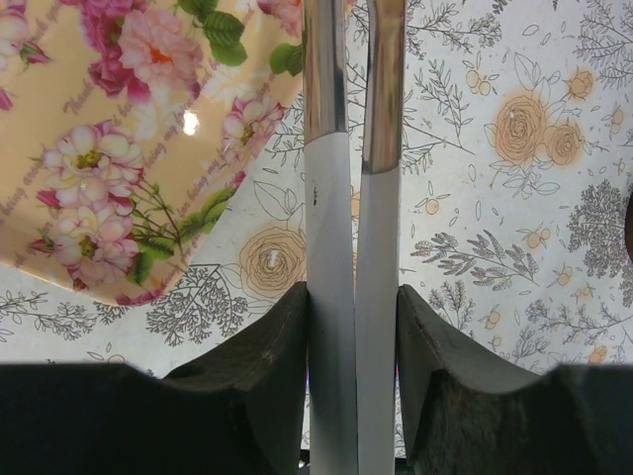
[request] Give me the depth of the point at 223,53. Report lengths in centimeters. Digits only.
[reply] 19.4
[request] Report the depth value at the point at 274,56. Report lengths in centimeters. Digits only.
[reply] 20.2
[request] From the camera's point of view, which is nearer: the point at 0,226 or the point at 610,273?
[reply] point at 0,226
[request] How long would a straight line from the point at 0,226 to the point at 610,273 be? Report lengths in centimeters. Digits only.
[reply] 38.5
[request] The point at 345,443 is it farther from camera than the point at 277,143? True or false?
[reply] False
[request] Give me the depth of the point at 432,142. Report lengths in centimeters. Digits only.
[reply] 24.1
